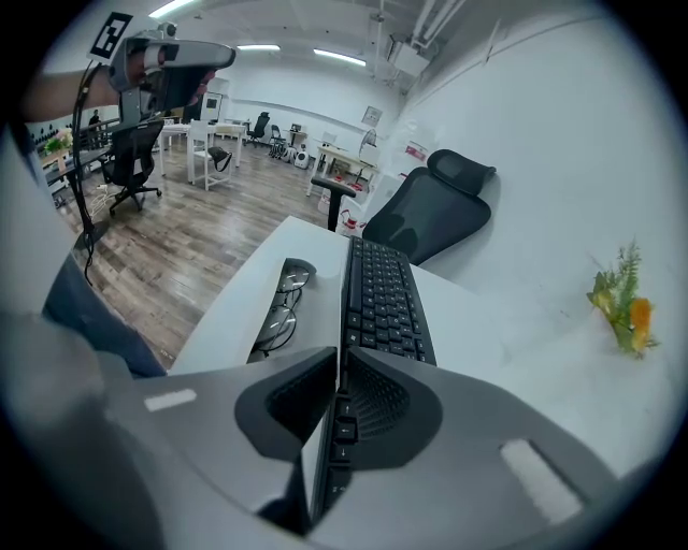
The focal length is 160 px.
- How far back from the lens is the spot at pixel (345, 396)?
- approx. 5.1 inches
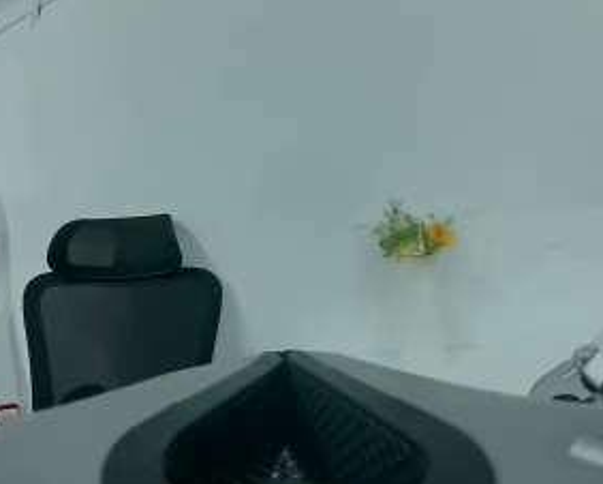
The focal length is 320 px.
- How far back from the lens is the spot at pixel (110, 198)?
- approx. 33.7 inches
